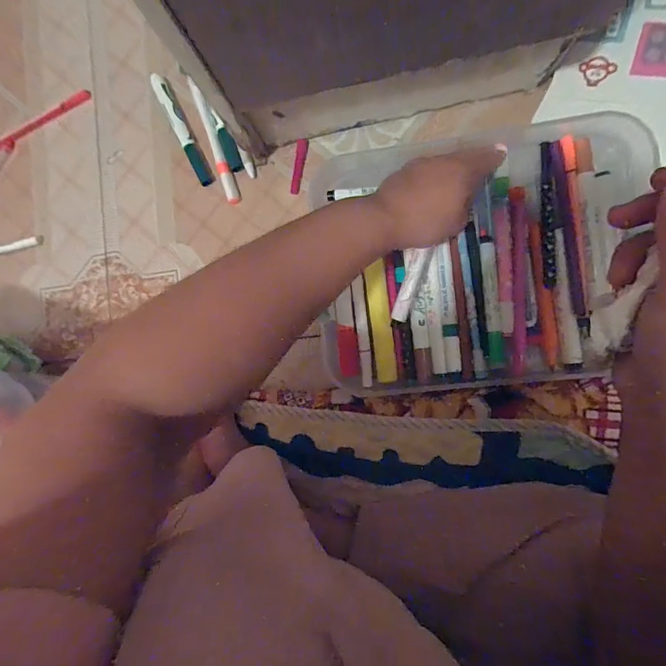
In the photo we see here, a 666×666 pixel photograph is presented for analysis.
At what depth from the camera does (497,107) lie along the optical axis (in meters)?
0.419

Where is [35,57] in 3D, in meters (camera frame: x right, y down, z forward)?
(-0.352, -0.326, 0.488)

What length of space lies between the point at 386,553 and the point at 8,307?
51.8 centimetres

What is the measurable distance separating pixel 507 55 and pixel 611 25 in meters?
0.089

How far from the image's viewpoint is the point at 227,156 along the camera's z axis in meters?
0.453

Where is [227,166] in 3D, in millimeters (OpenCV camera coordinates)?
(-116, -183, 452)

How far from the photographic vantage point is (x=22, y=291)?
500 mm

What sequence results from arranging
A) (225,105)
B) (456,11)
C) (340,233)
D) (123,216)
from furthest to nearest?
(123,216), (456,11), (225,105), (340,233)

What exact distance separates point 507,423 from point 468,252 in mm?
152

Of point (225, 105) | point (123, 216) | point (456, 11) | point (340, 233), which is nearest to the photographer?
point (340, 233)

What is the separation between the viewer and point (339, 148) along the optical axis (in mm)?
439

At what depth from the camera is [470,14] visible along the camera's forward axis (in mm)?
385

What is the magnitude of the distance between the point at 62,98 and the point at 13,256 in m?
0.202

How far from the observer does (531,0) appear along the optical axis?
0.378 meters

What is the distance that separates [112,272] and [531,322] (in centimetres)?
45.2

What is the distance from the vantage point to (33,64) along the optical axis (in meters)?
0.489

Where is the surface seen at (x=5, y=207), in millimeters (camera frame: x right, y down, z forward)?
(-401, -153, 504)

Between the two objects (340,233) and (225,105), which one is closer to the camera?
(340,233)

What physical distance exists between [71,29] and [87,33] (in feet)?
0.060

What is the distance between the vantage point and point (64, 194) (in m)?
0.494

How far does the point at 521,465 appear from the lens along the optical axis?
343 mm

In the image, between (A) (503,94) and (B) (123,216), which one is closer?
(A) (503,94)
